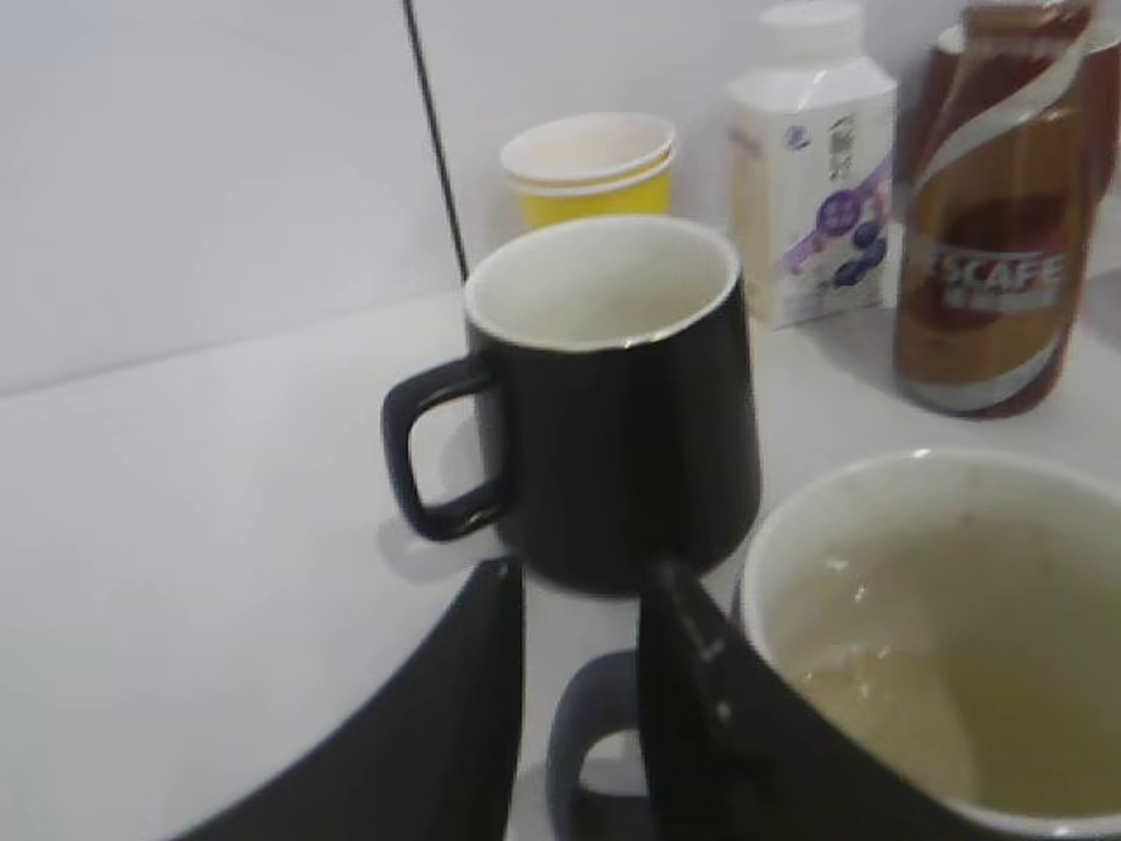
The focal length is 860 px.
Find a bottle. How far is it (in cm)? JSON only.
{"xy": [815, 109], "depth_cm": 33.3}
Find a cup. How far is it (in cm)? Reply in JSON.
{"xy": [605, 368], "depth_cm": 21.8}
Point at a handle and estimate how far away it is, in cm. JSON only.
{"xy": [468, 375], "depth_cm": 23.7}
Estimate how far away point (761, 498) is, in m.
0.279
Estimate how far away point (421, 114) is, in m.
0.403
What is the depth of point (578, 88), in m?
0.418
